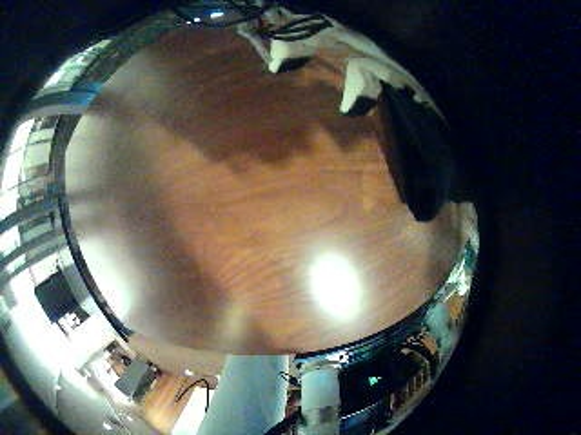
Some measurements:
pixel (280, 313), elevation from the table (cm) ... 0.0
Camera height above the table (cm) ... 10.6
